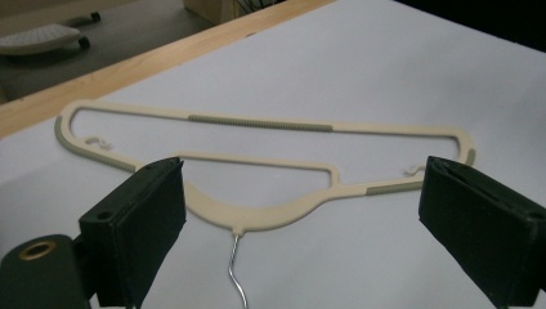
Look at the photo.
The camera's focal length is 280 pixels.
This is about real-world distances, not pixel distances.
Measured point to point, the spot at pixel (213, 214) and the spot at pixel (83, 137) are 164 mm apart.
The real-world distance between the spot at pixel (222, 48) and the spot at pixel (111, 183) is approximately 235 mm.
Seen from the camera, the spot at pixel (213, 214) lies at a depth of 218 mm.
